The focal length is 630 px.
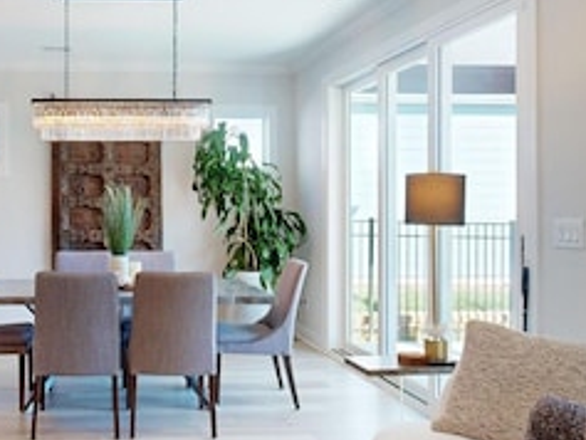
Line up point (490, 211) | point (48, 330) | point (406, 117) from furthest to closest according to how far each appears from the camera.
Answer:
point (406, 117), point (490, 211), point (48, 330)

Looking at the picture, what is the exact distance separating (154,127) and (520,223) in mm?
2270

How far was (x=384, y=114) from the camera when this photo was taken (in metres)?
4.67

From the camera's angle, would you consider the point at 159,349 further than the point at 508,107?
No

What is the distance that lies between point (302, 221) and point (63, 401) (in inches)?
114

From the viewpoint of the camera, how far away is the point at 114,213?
419 centimetres

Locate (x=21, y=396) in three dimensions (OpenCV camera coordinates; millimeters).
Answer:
(-1675, 1099, 3640)

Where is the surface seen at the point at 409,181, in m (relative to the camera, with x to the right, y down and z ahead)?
(0.49, -0.18, 3.20)

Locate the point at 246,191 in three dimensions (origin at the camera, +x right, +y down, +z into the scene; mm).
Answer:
(-473, -258, 5761)

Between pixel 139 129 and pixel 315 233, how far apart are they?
2.13 meters

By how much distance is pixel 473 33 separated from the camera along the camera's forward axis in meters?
3.78

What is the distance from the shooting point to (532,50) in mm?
3237

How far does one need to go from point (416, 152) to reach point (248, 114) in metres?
2.13

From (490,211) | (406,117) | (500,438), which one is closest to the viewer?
(500,438)

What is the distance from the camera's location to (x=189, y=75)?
19.7ft

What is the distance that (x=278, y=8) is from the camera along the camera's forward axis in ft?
14.5

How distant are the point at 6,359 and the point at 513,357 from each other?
3.81m

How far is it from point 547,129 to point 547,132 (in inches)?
0.4

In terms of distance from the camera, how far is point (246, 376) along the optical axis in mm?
4669

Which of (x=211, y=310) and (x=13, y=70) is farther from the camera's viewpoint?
(x=13, y=70)

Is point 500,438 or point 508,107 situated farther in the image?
point 508,107

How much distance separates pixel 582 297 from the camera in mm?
3031

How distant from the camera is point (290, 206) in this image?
6.32 meters
